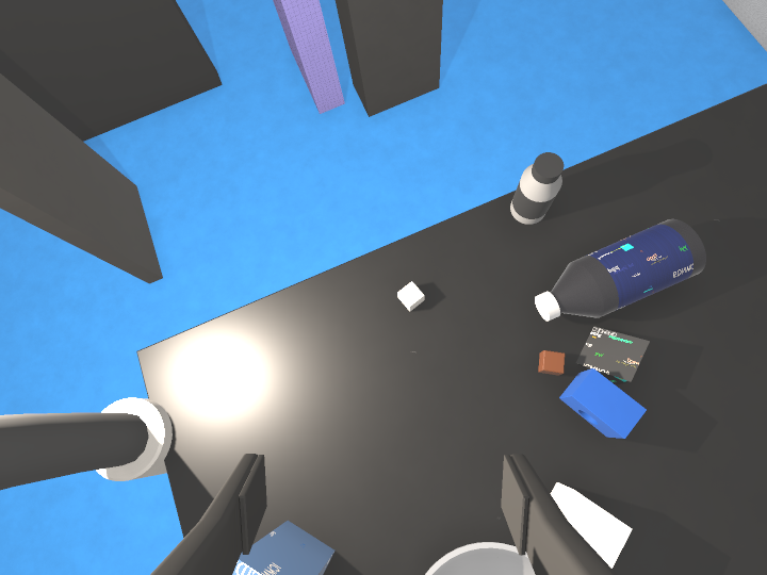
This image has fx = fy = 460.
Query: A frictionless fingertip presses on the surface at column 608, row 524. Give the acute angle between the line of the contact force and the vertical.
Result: About 0°.
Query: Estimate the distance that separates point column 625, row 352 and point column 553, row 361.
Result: About 75 mm.
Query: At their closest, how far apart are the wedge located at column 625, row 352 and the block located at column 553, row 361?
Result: About 18 mm.
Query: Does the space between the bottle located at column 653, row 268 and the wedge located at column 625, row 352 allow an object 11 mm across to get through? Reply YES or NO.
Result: YES.
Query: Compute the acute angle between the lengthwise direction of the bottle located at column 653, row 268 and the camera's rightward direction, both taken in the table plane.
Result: About 23°.
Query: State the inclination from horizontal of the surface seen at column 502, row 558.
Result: About 54°.
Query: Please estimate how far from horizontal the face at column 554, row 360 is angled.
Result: About 0°.
